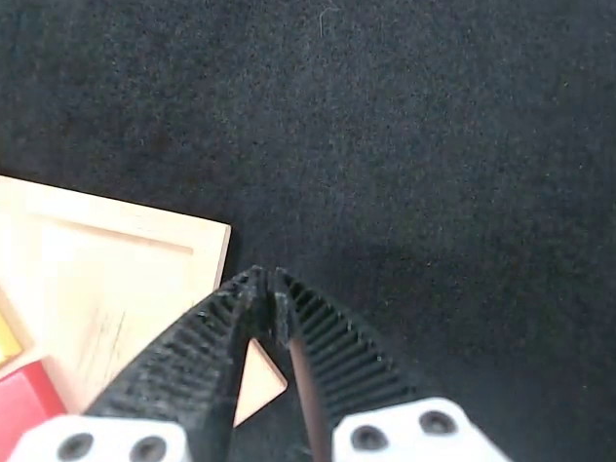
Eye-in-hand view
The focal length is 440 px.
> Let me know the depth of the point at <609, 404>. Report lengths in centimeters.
Its depth is about 15.0 cm.
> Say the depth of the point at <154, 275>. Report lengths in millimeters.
Roughly 152 mm.
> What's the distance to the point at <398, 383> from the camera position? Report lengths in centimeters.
I'd estimate 8.9 cm.
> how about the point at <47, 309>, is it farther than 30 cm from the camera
No
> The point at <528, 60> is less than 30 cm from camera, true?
Yes
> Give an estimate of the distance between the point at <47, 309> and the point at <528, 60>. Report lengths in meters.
Looks like 0.189 m.
